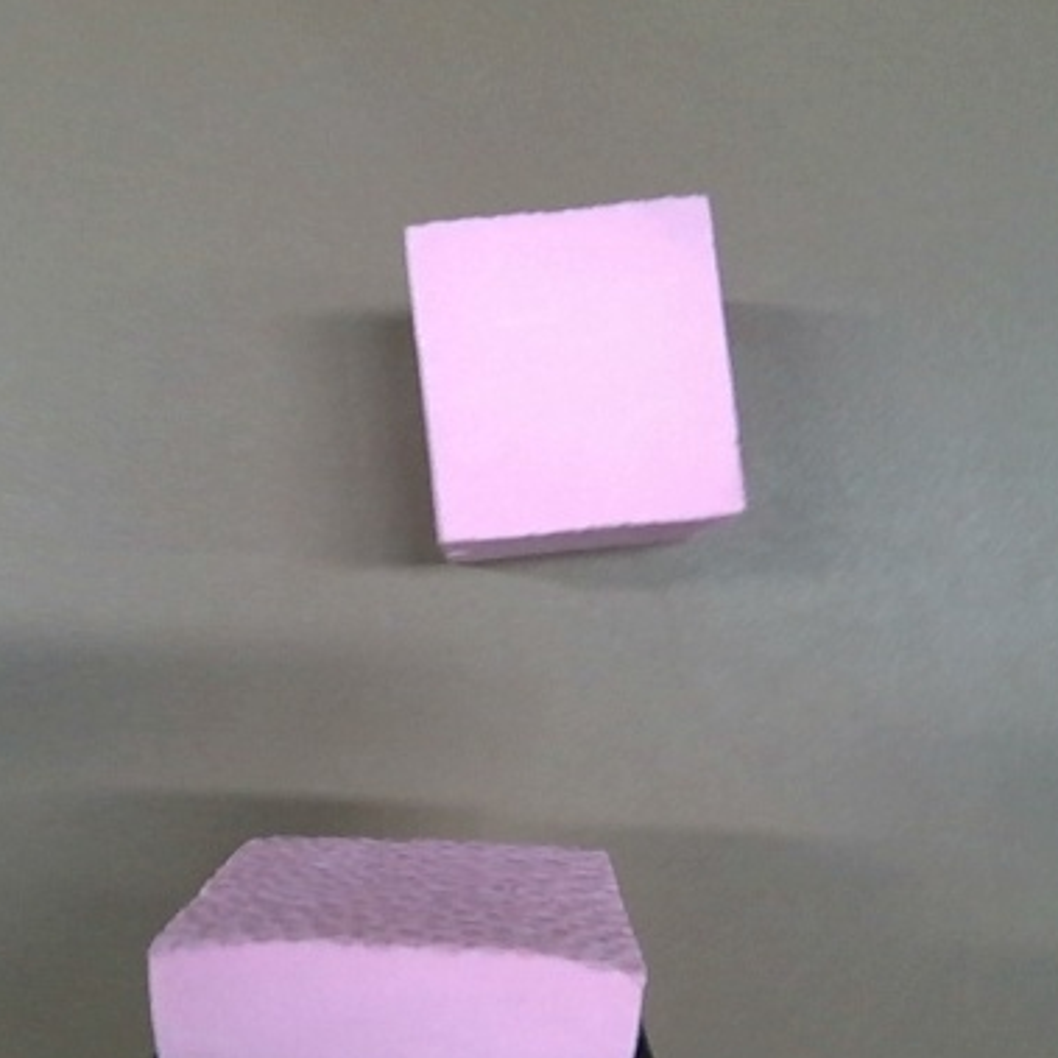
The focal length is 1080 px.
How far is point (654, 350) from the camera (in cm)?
21.2
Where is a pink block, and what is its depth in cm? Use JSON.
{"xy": [570, 325], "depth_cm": 21.2}
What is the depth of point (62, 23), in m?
0.266
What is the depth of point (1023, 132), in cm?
26.4
